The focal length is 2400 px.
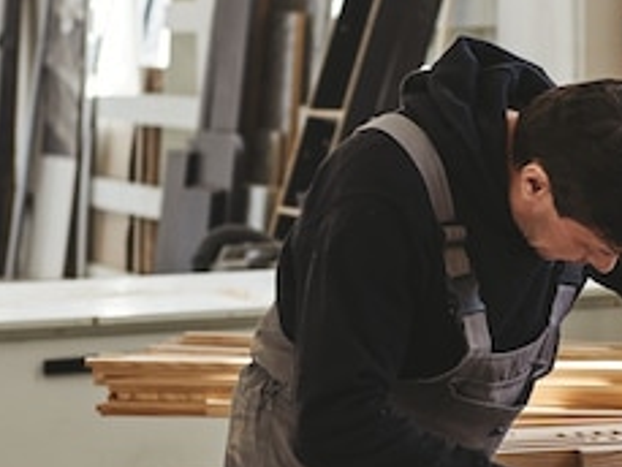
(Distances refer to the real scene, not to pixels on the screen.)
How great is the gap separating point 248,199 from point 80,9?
243 cm

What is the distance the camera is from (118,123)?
35.1 ft

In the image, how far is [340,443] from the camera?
2.98m

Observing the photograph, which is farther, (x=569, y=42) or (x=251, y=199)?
(x=251, y=199)

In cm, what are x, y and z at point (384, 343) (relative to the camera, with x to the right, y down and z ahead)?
(9, 14, 298)

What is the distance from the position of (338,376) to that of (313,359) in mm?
43

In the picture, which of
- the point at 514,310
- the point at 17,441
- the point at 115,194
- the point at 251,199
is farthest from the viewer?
the point at 115,194

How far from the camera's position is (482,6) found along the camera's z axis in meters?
7.42

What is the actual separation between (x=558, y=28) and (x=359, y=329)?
3.84 metres

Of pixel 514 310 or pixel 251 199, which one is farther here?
pixel 251 199

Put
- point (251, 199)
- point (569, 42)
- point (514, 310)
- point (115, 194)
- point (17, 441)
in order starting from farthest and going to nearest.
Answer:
point (115, 194) → point (251, 199) → point (569, 42) → point (17, 441) → point (514, 310)

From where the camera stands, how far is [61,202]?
36.4 ft

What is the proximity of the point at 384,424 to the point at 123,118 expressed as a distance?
7.53m

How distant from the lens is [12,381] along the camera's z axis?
5026mm

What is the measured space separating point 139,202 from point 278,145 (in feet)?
4.64

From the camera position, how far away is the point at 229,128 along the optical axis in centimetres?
895

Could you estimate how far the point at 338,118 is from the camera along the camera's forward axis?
7.82m

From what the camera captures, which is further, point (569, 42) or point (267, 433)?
point (569, 42)

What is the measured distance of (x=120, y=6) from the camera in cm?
1082

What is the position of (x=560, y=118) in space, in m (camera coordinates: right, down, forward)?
(0.30, -0.14, 2.84)

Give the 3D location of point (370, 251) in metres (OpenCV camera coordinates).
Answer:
(0.07, 0.02, 2.95)

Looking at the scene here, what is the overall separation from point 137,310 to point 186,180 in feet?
13.2

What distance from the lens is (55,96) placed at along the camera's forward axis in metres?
11.3
